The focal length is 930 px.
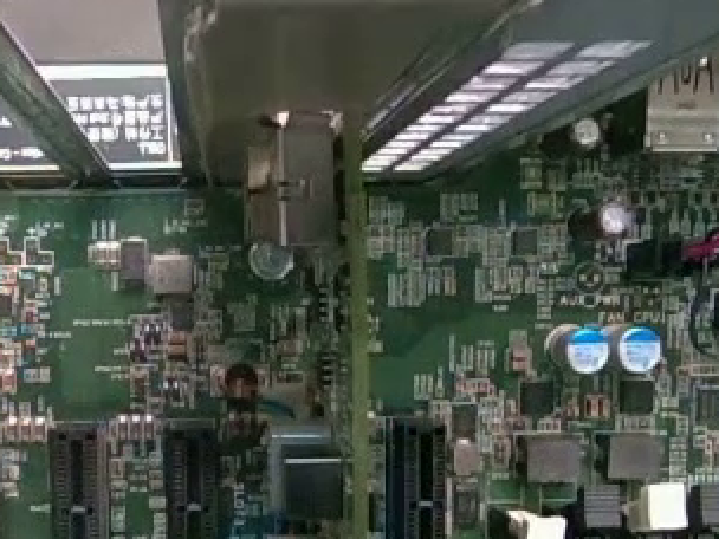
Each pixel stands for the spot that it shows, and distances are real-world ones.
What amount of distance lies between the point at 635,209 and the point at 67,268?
0.105m

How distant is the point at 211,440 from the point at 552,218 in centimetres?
7.5

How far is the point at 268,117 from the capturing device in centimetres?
11.4

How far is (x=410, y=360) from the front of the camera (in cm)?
17.5

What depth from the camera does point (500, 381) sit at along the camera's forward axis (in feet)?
0.583

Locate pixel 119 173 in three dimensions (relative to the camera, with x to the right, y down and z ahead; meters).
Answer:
(-0.041, -0.016, 0.158)

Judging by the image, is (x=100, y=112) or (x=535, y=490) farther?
(x=535, y=490)

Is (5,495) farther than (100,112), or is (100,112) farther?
(5,495)

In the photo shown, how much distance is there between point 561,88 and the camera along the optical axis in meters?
0.100

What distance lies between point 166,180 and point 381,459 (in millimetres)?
64

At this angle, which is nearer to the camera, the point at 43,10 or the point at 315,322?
the point at 43,10

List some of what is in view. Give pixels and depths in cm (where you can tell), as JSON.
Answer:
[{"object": "gpu", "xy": [348, 502]}, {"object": "green motherboard", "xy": [86, 336], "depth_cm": 16.5}]

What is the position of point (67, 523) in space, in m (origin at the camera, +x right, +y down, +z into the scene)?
(-0.053, 0.046, 0.160)

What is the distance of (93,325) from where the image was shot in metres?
0.165

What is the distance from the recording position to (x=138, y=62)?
0.298ft

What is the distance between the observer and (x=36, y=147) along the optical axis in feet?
0.444

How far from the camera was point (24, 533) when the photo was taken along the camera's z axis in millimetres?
161
